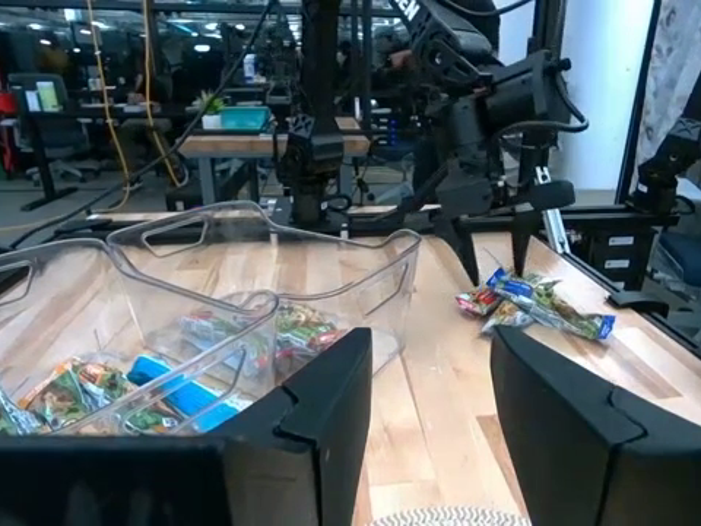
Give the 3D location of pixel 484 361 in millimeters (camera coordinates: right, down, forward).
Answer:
(122, 90, 422)

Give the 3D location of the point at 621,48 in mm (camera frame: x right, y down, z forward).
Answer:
(1838, -1455, 3045)

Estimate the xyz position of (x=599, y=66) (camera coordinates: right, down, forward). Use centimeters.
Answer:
(177.3, -140.2, 321.3)

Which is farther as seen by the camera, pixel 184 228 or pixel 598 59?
pixel 598 59

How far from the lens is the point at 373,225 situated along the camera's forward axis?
76.5 centimetres

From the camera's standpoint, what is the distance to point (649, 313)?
1.620ft

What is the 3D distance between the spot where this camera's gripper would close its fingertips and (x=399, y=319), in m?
0.309

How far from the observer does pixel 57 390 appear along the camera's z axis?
36.1cm

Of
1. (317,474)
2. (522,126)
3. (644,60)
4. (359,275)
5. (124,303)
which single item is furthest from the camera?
(644,60)

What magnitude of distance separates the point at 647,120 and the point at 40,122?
4.479 meters

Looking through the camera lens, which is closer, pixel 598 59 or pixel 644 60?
pixel 644 60

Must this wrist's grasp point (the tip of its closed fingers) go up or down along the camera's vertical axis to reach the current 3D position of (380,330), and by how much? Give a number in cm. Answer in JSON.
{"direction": "down", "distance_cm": 3.7}

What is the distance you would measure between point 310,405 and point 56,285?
65.0cm

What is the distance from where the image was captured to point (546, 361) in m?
0.081

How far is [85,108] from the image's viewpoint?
3780 millimetres

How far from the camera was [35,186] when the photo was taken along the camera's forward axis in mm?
4478

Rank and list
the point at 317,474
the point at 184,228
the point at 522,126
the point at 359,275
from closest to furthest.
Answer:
the point at 317,474, the point at 522,126, the point at 359,275, the point at 184,228

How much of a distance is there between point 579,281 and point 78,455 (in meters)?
0.626

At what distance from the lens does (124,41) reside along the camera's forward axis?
12.379 ft

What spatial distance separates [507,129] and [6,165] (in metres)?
5.140

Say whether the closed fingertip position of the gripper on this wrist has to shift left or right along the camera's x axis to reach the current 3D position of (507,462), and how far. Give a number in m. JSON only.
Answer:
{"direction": "right", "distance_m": 0.086}

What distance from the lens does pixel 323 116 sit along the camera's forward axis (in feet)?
2.252

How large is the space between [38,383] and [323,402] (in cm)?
43.4

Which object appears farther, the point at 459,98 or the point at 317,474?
the point at 459,98

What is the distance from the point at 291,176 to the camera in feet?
2.401

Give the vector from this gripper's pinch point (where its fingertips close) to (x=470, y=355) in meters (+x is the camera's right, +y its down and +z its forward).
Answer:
(0.093, 0.066, 0.325)

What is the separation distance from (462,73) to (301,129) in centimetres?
29.1
